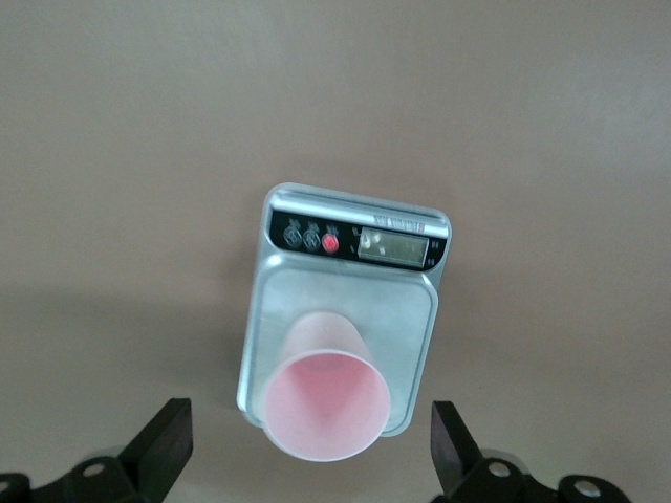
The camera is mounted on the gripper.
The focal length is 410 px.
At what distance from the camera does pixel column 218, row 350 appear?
Pixel column 218, row 350 is at a depth of 351 millimeters.
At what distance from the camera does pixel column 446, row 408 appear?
Pixel column 446, row 408 is at a depth of 140 millimeters.
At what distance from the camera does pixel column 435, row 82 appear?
Pixel column 435, row 82 is at a depth of 308 millimeters.
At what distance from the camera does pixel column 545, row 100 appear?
Pixel column 545, row 100 is at a depth of 318 millimeters.
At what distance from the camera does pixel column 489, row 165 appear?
Pixel column 489, row 165 is at a depth of 328 millimeters.
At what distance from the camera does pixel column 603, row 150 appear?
Pixel column 603, row 150 is at a depth of 334 millimeters.
